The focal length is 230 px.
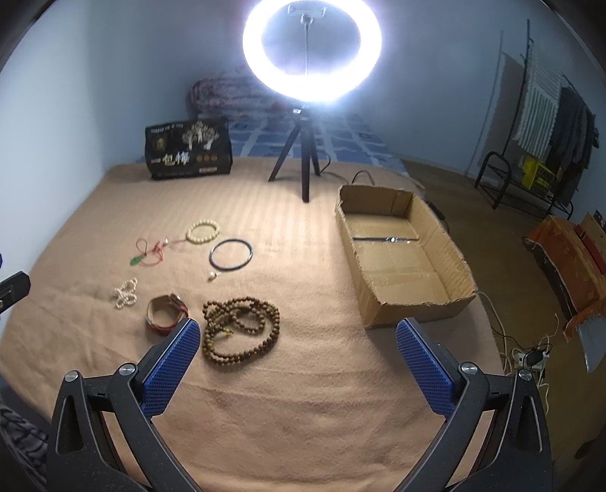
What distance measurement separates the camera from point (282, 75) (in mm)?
355

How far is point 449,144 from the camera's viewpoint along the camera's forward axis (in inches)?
58.69

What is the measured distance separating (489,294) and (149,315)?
3.631 feet

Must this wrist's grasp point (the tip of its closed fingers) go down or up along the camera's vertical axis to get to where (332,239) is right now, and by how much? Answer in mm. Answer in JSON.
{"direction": "up", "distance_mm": 57}

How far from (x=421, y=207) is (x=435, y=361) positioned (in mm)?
395

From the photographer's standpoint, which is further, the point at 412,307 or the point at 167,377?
the point at 412,307

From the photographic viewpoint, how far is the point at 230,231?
0.398 m

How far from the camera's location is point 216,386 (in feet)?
0.702

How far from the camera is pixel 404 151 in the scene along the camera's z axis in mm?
1608

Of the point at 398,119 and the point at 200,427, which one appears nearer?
the point at 200,427

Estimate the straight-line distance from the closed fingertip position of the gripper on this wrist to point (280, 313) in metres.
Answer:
0.167

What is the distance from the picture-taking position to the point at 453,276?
11.91 inches

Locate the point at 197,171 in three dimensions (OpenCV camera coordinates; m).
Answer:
(-0.256, -0.204, 0.532)

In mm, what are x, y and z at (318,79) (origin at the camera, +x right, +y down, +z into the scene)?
(38, -325, 351)

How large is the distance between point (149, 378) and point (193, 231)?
1.205 ft

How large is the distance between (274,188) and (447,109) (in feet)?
5.704

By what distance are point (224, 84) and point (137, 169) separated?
68.3 cm

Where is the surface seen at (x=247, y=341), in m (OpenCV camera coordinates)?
(-0.060, 0.107, 0.259)

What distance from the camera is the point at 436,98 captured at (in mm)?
1247

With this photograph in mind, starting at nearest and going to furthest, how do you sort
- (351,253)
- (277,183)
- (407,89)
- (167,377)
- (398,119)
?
(167,377)
(351,253)
(277,183)
(407,89)
(398,119)

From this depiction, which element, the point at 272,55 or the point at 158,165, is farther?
the point at 158,165

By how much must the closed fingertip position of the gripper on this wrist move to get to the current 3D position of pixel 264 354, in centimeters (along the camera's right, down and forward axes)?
(-4.0, 8.2, 11.9)

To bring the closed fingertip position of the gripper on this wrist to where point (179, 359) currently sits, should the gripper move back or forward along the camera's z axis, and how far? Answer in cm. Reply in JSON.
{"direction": "back", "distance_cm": 4.7}

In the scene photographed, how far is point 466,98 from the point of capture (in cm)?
117.1

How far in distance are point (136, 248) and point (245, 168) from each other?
1.151 feet

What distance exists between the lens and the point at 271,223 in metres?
0.421

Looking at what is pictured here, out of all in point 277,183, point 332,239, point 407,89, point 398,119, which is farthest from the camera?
point 398,119
